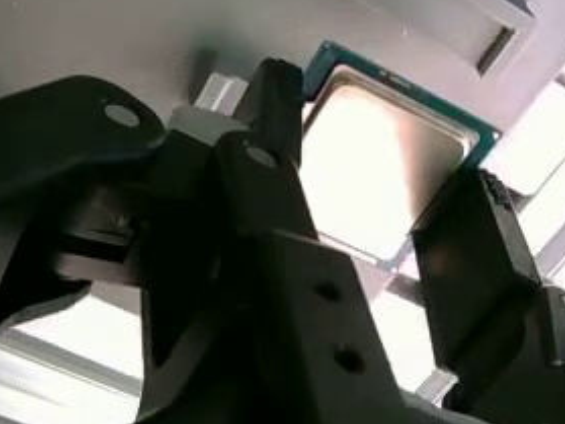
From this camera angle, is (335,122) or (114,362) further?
(114,362)

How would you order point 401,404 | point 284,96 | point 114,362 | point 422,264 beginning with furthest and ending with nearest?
point 114,362 → point 422,264 → point 284,96 → point 401,404

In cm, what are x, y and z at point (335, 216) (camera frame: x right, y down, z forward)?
(1.0, 0.1, 15.7)

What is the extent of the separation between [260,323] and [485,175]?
78 millimetres

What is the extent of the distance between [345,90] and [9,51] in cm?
9.7

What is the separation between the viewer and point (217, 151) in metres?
0.113

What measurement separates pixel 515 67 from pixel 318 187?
0.236ft

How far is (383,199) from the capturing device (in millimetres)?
157

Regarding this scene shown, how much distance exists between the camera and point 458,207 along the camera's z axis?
0.491 feet

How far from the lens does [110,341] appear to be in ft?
0.841

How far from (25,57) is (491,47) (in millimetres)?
112

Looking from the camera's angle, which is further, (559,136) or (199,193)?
(559,136)

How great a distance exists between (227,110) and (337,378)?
124 millimetres

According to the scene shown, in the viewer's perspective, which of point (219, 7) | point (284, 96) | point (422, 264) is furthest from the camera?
point (219, 7)

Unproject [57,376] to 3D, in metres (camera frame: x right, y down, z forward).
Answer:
(-0.074, 0.054, 0.266)

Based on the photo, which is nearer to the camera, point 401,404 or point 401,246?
point 401,404

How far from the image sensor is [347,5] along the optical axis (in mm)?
187

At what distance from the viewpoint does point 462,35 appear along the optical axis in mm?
181

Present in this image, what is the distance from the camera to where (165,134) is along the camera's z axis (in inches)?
4.44

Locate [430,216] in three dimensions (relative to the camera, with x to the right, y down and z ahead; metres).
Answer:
(0.029, 0.001, 0.157)

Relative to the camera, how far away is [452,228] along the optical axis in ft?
0.492

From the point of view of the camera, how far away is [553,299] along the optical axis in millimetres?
119
